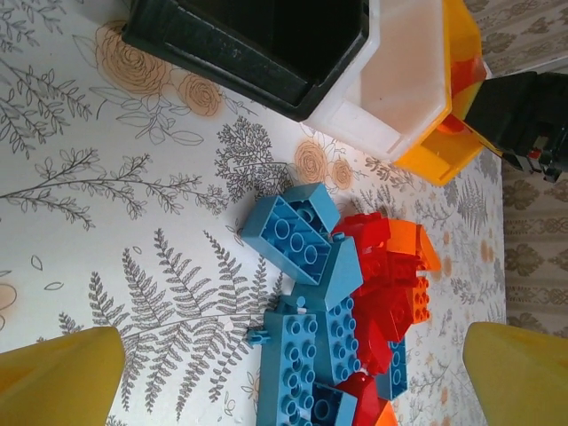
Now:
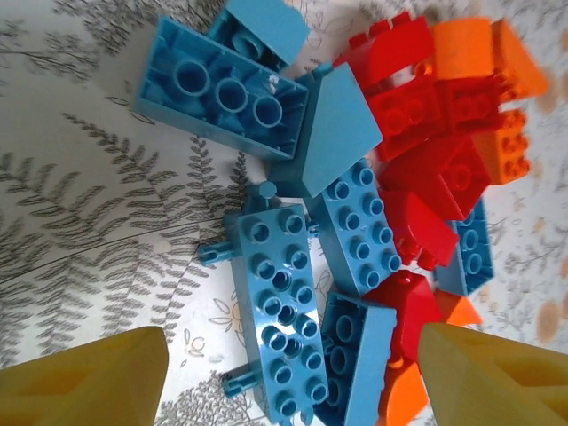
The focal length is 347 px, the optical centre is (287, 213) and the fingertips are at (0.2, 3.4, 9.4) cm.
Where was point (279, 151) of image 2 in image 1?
[312, 279]
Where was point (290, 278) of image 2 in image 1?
[301, 363]
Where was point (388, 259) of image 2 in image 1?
[353, 362]
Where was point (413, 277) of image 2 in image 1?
[366, 377]
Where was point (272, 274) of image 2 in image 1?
[296, 357]
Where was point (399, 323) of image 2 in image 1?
[357, 411]
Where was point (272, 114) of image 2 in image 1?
[312, 257]
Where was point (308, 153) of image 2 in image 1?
[329, 284]
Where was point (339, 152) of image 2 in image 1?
[344, 287]
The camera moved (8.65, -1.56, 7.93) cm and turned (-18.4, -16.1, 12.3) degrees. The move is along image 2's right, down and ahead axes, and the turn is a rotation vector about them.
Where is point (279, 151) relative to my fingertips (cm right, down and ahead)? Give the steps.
Match in image 1: (312, 279)
Lens distortion: small
Corrected for the turn = (312, 279) rotated by (18.4, 16.1, -12.3) degrees = (417, 149)
Parallax in x = 417 − 279 = 138 px
Pixels from centre = 417 − 287 = 130 px
Depth = (focal length × move right − pixels from centre × move ahead) / parallax = (347 × 8.65 − 130 × 7.93) / 138 = (3001.55 − 1030.9) / 138 = 1970.65 / 138 = 14.3 cm
Right of the camera = (x − centre x) × depth / focal length = (279 − 287) × 14.3 / 347 = -0.3 cm
Down from the camera = (y − centre y) × depth / focal length = (151 − 213) × 14.3 / 347 = -2.6 cm
Offset = (right, down, depth) − fingertips = (-0.3, -2.6, 14.3) − (0.2, 3.4, 9.4) = (-0.5, -6.0, 4.9) cm
Between the fingers? no
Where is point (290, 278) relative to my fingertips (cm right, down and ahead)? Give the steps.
Match in image 1: (301, 363)
Lens distortion: small
Corrected for the turn = (301, 363) rotated by (18.4, 16.1, -12.3) degrees = (417, 232)
Parallax in x = 417 − 290 = 127 px
Pixels from centre = 417 − 287 = 130 px
Depth = (focal length × move right − pixels from centre × move ahead) / parallax = (347 × 8.65 − 130 × 7.93) / 127 = (3001.55 − 1030.9) / 127 = 1970.65 / 127 = 15.5 cm
Right of the camera = (x − centre x) × depth / focal length = (290 − 287) × 15.5 / 347 = 0.1 cm
Down from the camera = (y − centre y) × depth / focal length = (278 − 213) × 15.5 / 347 = 2.9 cm
Offset = (right, down, depth) − fingertips = (0.1, 2.9, 15.5) − (0.2, 3.4, 9.4) = (-0.1, -0.5, 6.1) cm
Between the fingers? no
